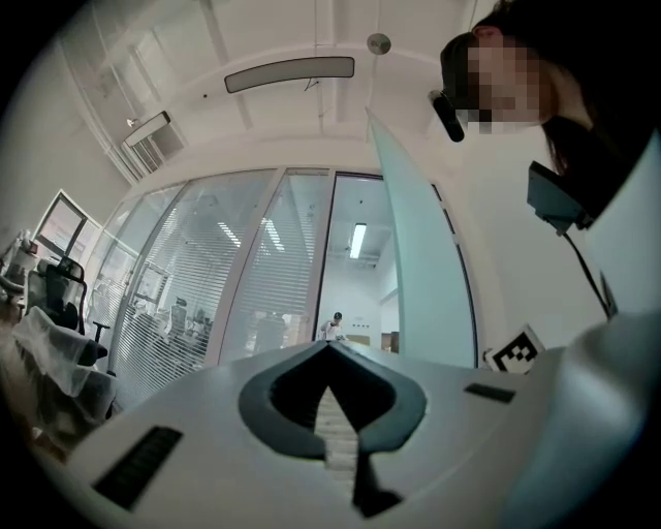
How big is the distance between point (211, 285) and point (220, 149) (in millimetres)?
2108

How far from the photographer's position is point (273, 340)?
67.2 cm

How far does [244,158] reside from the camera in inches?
54.82

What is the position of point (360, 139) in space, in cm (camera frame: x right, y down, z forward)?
(36.7, -143.1, 150.3)

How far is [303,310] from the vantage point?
0.728 meters

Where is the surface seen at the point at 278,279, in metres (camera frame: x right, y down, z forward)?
(-0.271, 0.085, 0.804)

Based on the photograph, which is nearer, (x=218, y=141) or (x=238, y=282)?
(x=238, y=282)

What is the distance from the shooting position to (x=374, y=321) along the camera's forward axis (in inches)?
158.97

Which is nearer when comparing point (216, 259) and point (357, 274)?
point (216, 259)

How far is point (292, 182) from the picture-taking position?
1162 millimetres

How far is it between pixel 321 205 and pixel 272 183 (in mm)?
501

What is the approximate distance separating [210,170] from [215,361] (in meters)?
1.873

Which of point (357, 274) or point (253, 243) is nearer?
point (253, 243)

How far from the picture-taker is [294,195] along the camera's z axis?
108.6cm

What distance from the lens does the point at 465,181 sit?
1065mm

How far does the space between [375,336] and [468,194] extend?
12.539ft

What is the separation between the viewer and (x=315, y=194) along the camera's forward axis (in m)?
1.082
